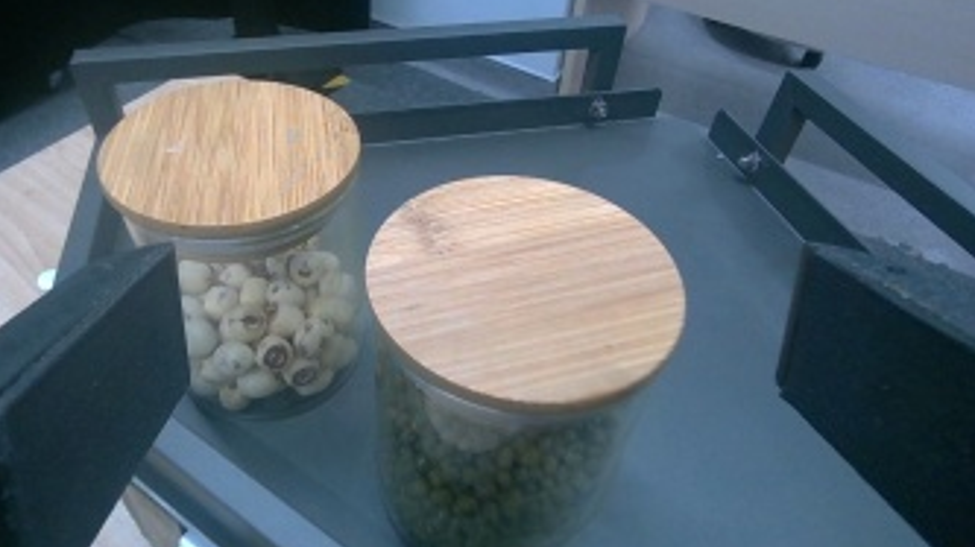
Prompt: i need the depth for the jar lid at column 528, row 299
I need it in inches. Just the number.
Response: 4.6

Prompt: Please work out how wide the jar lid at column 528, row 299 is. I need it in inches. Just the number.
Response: 2.3

